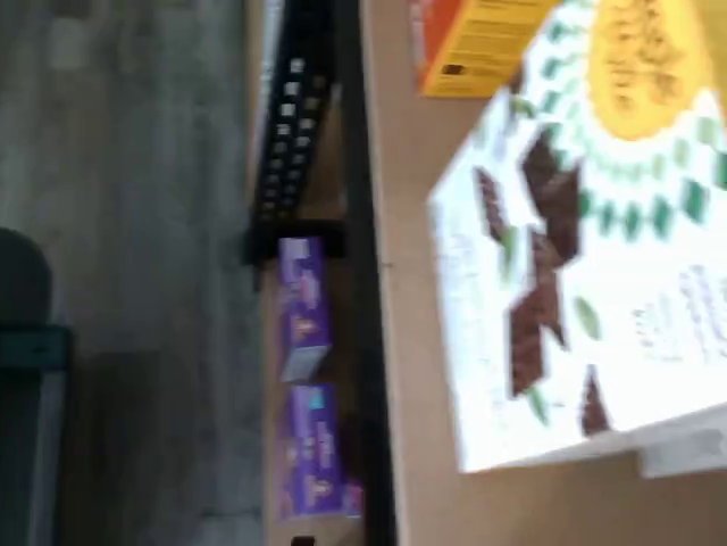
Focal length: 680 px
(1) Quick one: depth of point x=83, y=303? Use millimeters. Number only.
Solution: 1055
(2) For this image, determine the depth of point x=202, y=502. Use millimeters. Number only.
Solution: 989
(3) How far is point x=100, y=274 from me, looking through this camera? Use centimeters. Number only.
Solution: 107.8
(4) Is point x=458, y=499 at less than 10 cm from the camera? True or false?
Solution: False
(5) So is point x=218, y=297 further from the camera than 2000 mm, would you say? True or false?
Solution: False
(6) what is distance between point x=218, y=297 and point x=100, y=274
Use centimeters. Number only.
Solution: 18.3
